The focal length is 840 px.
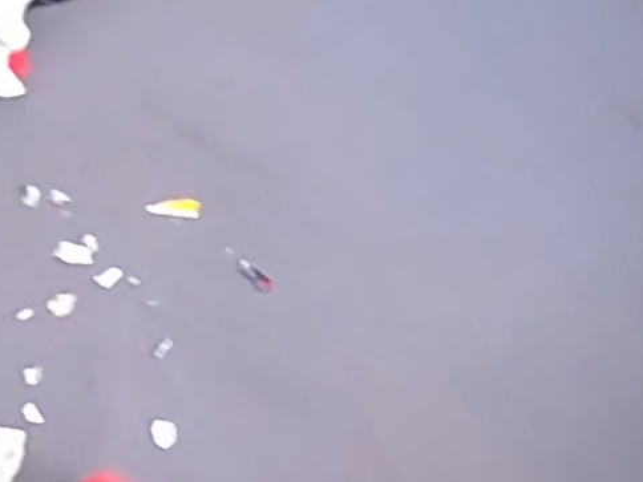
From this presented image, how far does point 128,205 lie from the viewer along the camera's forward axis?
1747 mm

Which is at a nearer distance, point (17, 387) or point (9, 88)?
point (17, 387)

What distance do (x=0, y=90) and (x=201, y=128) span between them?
42.7 centimetres

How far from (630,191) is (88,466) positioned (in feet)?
4.834

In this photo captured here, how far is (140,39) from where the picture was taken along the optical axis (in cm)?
200.2

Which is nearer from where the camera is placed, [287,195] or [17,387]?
[17,387]

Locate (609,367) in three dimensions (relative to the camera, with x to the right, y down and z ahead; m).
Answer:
(0.564, 0.247, 1.644)

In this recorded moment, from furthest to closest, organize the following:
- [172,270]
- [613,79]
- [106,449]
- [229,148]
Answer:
[613,79]
[229,148]
[172,270]
[106,449]

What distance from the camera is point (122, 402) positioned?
154.6 centimetres

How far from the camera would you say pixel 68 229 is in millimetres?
1721

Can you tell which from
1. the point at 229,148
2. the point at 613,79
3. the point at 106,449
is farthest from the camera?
the point at 613,79

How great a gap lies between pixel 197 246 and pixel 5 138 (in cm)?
49.8

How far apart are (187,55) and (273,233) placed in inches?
20.87

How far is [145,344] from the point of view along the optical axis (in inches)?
62.82

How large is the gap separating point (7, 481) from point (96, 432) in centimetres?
17.0

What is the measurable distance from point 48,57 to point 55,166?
276 millimetres

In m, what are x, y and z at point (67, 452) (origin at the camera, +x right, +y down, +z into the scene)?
(-0.459, 0.381, 1.507)

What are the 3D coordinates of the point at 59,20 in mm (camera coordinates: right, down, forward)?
(-598, -503, 1906)

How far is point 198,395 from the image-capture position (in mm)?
1566

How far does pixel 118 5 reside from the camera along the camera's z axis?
2.007 metres

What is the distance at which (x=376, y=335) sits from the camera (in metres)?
1.700

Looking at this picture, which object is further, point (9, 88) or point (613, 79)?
point (613, 79)

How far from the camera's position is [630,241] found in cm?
208.5
